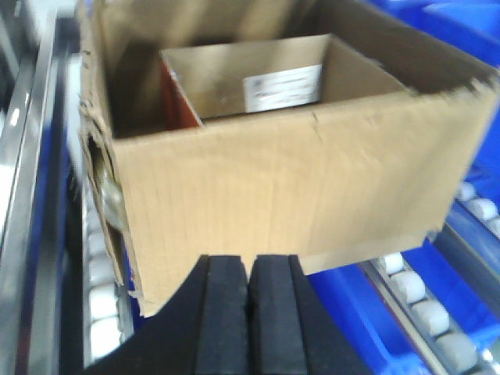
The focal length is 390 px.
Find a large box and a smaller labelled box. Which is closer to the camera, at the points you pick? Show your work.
Large box: pixel (297, 187), depth ~ 29.7 cm
Smaller labelled box: pixel (258, 78), depth ~ 46.8 cm
Comparison: 29.7 < 46.8
Closer: large box
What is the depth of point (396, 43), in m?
0.41
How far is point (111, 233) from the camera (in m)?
0.27
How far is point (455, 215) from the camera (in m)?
0.45
